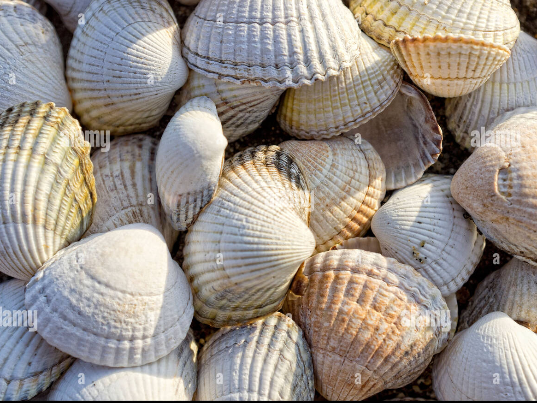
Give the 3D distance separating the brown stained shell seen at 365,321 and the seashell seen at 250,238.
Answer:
0.029m
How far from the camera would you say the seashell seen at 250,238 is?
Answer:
0.151m
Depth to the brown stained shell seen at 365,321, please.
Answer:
0.158m
